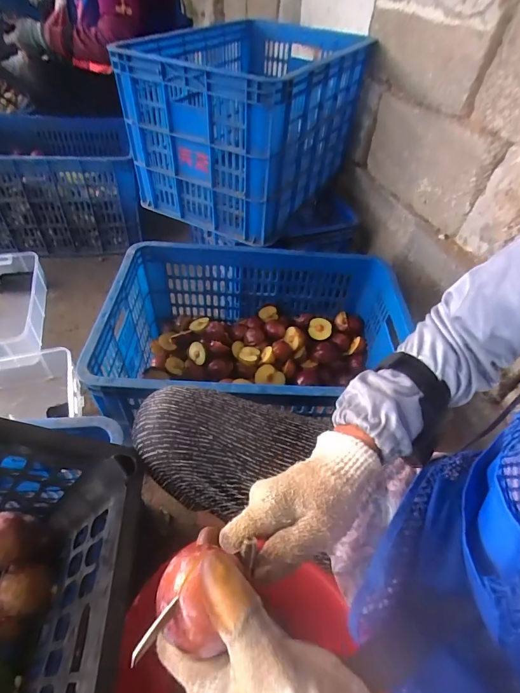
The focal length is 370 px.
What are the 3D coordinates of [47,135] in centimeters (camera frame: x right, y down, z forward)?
(-76.2, -75.5, 130.9)

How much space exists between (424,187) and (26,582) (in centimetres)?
94.7

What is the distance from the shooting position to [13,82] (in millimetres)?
1340

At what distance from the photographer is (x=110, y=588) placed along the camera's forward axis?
0.302m

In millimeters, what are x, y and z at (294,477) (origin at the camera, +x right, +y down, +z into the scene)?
(26, 100, 278)

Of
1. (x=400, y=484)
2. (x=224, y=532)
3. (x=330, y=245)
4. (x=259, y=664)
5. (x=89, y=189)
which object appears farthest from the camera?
(x=89, y=189)

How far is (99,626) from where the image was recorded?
0.948 feet

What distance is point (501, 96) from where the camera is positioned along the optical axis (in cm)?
60.1

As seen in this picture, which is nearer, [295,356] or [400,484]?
[400,484]

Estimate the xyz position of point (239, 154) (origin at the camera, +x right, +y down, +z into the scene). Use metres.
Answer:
(-0.039, -0.357, 0.681)

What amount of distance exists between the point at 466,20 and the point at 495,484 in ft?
2.544

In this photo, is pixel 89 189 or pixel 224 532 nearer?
pixel 224 532

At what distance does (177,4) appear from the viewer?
1.349m

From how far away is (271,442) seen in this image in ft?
1.180

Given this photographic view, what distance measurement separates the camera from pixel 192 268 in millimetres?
795

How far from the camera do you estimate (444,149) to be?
739 millimetres

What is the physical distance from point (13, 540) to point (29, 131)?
1.463 metres

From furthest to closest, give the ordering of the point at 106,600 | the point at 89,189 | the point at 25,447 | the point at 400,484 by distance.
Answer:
1. the point at 89,189
2. the point at 400,484
3. the point at 25,447
4. the point at 106,600

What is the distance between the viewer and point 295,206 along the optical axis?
2.881ft

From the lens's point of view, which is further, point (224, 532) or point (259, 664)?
point (224, 532)

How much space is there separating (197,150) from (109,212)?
0.569 meters

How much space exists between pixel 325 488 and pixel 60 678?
0.285 metres

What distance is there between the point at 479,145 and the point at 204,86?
1.658ft
